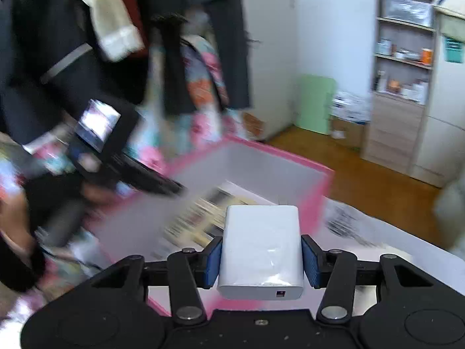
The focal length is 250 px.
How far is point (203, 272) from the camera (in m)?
0.095
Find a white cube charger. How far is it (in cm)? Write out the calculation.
Position in the image: (261, 262)
Opposite edges: (221, 252), (301, 252)
Apparent size = 301 - 221 = 80 px
Real size ≈ 4.1 cm
Distance = focal length × real size / apparent size = 250 × 4.1 / 80 = 12.8 cm
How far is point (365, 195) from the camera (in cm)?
169.8
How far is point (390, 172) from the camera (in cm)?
192.2
